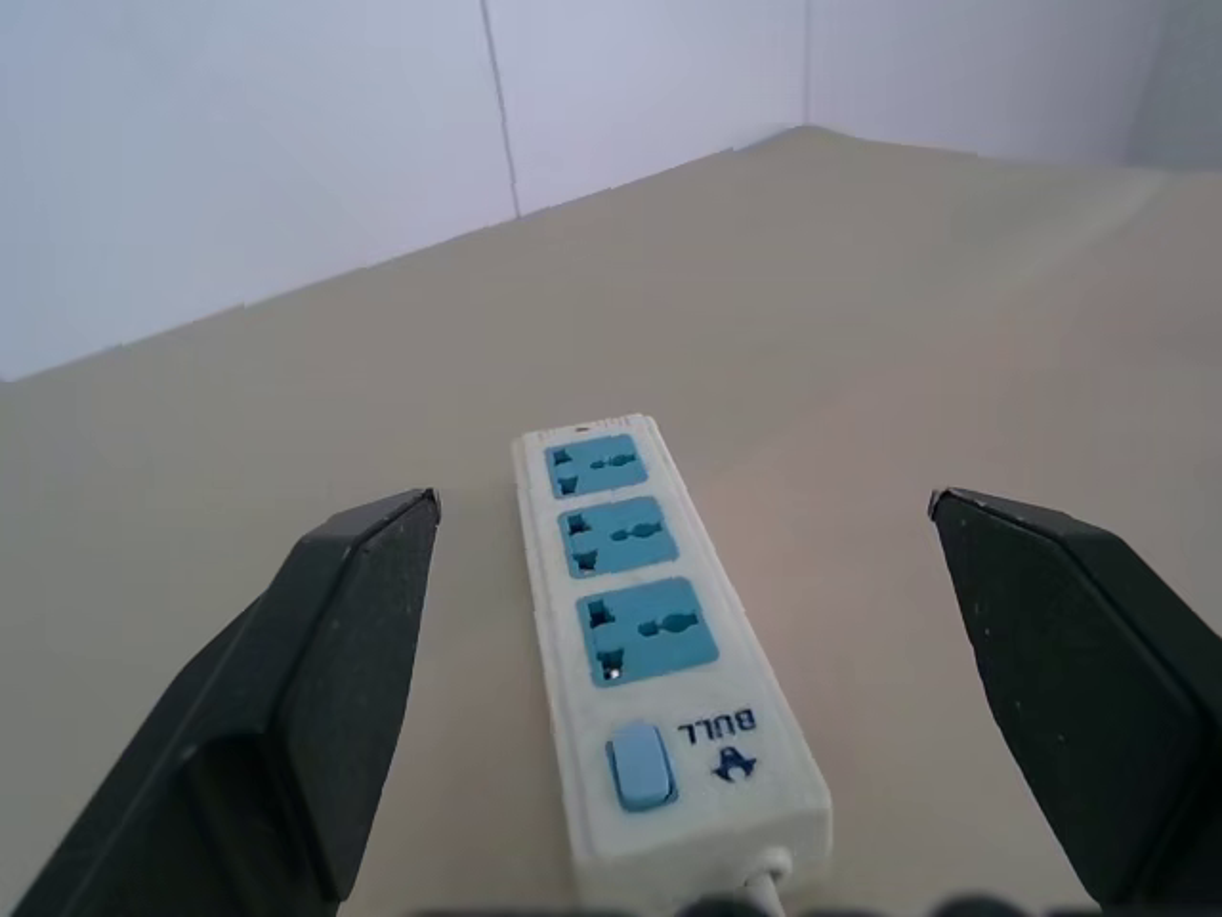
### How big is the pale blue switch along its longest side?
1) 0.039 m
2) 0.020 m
2

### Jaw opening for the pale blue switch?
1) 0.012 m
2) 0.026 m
1

